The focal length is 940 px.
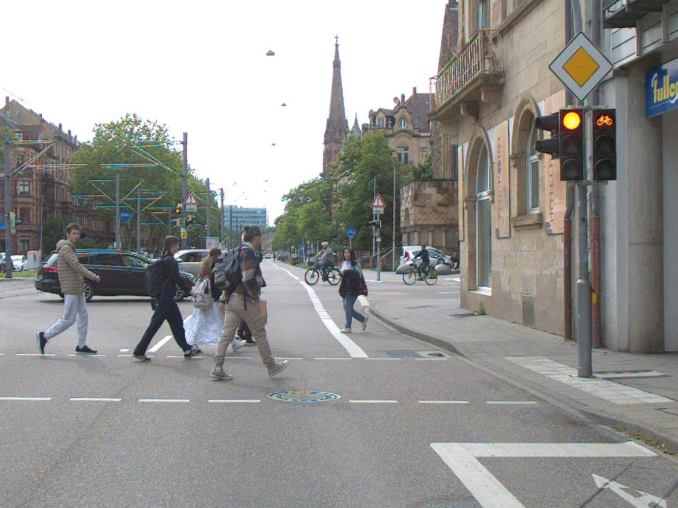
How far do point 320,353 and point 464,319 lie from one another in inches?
257

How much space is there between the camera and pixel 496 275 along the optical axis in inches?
785

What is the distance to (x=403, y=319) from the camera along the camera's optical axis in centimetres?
2144

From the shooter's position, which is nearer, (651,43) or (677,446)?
(677,446)

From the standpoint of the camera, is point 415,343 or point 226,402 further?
point 415,343

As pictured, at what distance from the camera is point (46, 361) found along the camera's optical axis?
12.3 metres

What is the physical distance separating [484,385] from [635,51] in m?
5.34

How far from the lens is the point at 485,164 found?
2217 cm

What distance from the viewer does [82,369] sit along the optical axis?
37.5 ft

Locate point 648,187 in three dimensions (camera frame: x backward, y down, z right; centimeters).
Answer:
(-1351, -89, 435)

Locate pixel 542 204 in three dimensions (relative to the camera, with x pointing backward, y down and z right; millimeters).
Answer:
(-16619, -817, 3545)

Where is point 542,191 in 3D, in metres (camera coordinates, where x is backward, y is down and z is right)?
(-16.54, -1.03, 3.53)

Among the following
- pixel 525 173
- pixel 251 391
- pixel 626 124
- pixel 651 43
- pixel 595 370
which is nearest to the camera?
pixel 251 391

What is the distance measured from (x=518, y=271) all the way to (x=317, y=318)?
594 centimetres

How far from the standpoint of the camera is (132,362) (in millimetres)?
12354

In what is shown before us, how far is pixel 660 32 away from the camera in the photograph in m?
12.4

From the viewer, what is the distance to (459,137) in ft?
76.8

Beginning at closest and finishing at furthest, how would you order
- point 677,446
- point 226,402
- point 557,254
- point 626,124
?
point 677,446 → point 226,402 → point 626,124 → point 557,254

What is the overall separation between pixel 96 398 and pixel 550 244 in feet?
30.9

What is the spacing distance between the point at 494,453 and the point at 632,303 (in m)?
7.37

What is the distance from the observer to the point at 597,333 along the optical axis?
14.2 meters

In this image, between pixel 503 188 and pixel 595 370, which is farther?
pixel 503 188

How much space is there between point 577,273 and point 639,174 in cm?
198
